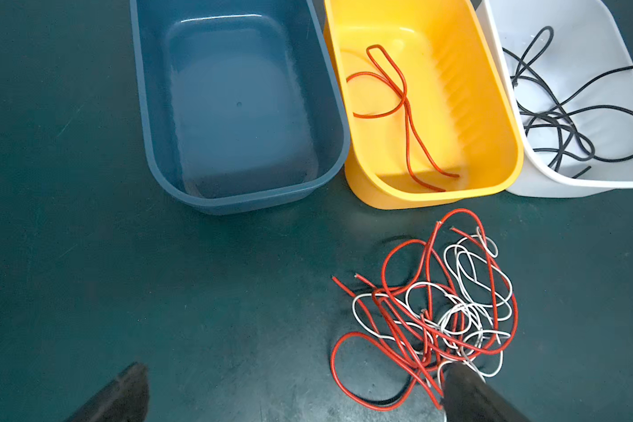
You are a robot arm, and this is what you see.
What is the fingertip distance to the blue bin at pixel x=247, y=133? Answer: ~10.1 inches
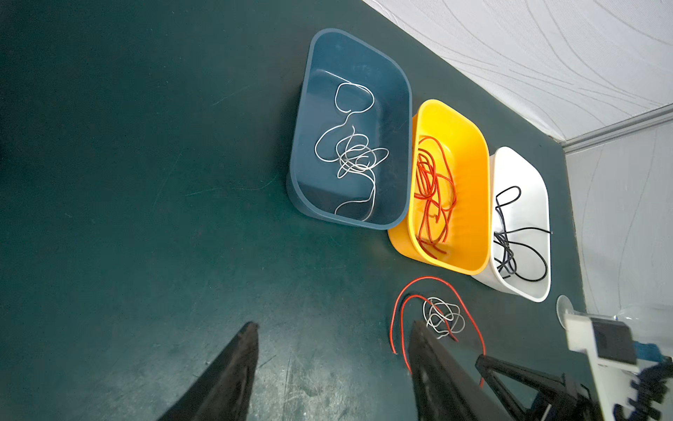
What is the fingertip distance to the blue bin at pixel x=342, y=57? Answer: ~13.9 inches
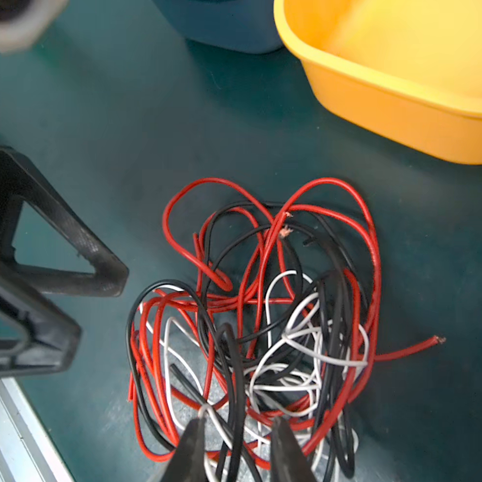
What is the fingertip distance to the blue bin at pixel x=215, y=1? Answer: ~9.6 inches
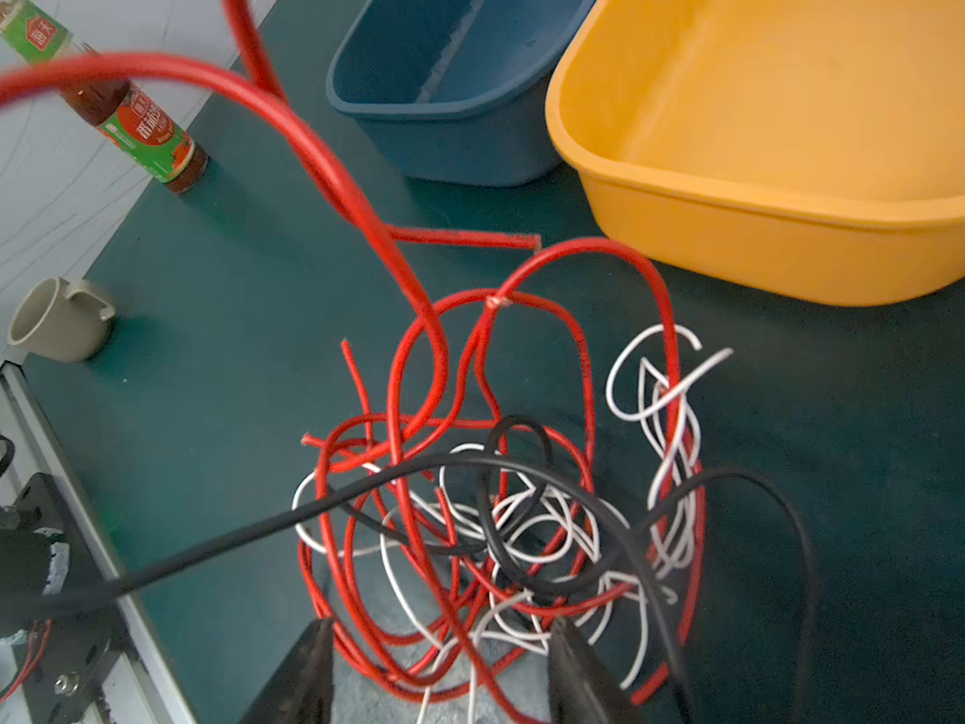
What is the fingertip distance to the yellow tub at pixel x=810, y=148? Answer: ~9.7 inches
